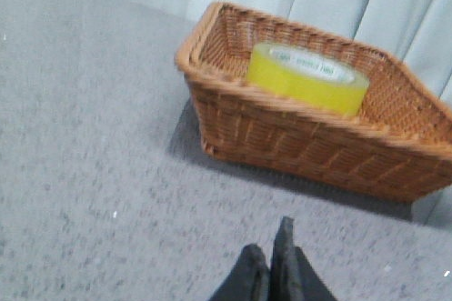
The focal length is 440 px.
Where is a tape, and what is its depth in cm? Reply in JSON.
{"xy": [296, 73], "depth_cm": 36.5}
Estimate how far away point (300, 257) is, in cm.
10.1
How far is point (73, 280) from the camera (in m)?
0.190
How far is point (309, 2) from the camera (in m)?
0.719
